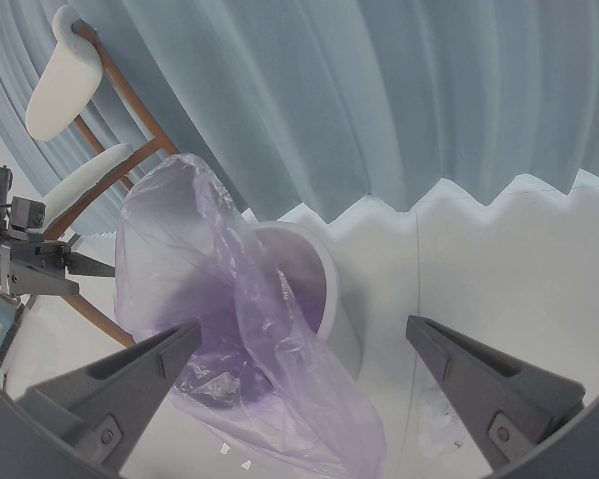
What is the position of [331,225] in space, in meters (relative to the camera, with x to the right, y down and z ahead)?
(0.086, -0.037, 0.588)

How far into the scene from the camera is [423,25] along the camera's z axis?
0.232 meters

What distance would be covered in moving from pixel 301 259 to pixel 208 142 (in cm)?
37.5

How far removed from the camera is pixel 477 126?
30.5 cm

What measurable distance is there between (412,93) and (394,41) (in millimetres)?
97

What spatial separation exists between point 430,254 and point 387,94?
12.18 inches

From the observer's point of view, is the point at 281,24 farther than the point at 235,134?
No

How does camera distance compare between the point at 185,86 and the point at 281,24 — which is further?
the point at 185,86

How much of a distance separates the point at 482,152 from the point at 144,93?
76.2 cm

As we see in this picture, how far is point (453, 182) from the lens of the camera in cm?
46.4

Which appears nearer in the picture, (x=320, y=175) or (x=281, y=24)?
(x=281, y=24)

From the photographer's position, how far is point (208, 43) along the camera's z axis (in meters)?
0.338

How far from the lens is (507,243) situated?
32.5cm

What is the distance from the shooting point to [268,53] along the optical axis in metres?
0.291

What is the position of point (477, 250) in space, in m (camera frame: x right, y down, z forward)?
(0.338, 0.029, 0.354)

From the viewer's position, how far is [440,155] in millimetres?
433

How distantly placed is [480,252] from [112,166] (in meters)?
0.730

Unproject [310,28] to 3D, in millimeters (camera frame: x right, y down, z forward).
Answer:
(18, -362, 286)

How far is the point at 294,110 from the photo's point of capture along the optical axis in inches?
14.28

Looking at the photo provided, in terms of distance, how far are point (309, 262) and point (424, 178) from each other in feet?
1.095

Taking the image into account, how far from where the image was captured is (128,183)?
25.40 inches
